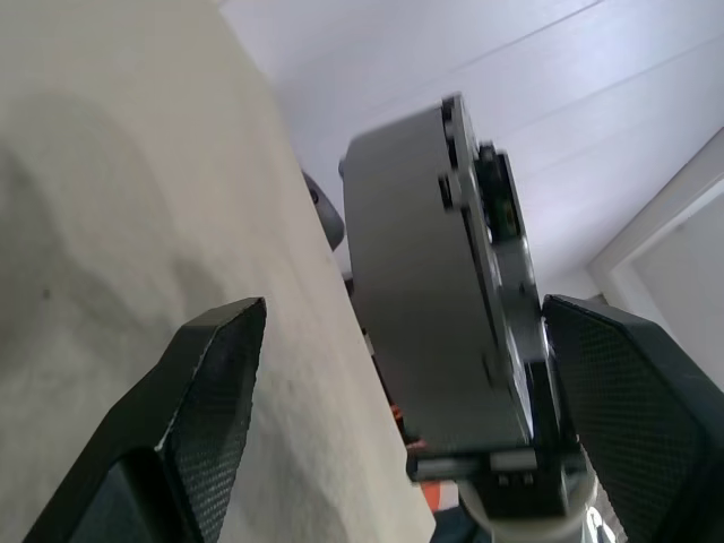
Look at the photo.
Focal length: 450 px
Estimate depth: the surface at (233, 342). I need it in millimetres. Reply in plain English. Approximately 82 millimetres.
Estimate depth: the surface at (655, 522). I need it in millimetres. Reply in plain English. Approximately 66 millimetres.
Estimate depth: the surface at (506, 397). I need it in millimetres. Reply in plain English. Approximately 99 millimetres.
Estimate depth: the surface at (636, 525). I need it in millimetres. Reply in plain English. Approximately 71 millimetres.
Estimate depth: the surface at (572, 351). I need it in millimetres. Reply in plain English. Approximately 88 millimetres.
Estimate depth: the surface at (299, 454). I need it in millimetres. Reply in plain English. Approximately 268 millimetres.
Find the real distance, not the image one, between the surface at (531, 50) and the surface at (299, 454). I need it in millimetres. Reply in plain English. Somewhere around 840 millimetres.
